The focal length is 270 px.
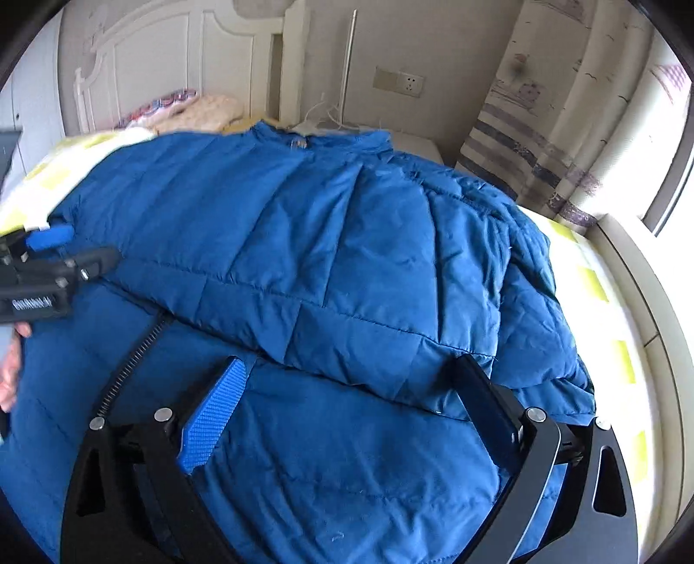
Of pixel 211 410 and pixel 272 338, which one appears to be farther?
pixel 272 338

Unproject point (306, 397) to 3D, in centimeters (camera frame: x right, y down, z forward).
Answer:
(-1.8, 4.9, 11.2)

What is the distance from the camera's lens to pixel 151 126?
586mm

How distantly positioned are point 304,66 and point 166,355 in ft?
3.466

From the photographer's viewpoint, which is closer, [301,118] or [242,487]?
[242,487]

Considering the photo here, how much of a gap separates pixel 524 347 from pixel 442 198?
0.106m

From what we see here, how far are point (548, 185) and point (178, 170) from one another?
2.127 ft

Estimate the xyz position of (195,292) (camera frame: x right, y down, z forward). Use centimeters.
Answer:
(-7.5, 0.2, 11.8)

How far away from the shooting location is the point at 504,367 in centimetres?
12.2

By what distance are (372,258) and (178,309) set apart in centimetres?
10.1

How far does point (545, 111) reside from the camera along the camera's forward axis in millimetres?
433

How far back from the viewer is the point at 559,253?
0.867 feet

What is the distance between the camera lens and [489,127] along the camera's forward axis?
57.5 cm

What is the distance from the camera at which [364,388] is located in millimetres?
117

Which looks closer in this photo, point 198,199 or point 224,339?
point 224,339

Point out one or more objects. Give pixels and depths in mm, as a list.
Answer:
- zipper [130,360]: 106 mm

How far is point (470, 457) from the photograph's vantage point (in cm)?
9.8

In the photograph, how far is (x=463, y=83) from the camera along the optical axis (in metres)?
0.702
